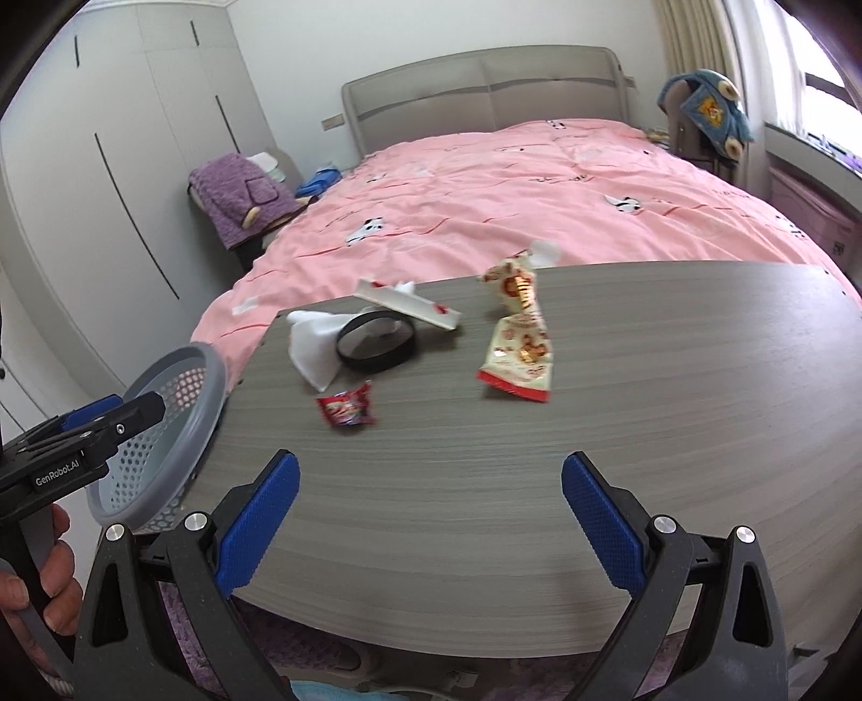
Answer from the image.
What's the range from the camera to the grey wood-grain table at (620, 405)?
7.3 in

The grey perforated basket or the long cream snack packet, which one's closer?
the long cream snack packet

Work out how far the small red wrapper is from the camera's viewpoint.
8.7 in

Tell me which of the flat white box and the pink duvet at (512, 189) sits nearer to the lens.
the flat white box

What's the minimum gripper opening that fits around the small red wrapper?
1.0 in

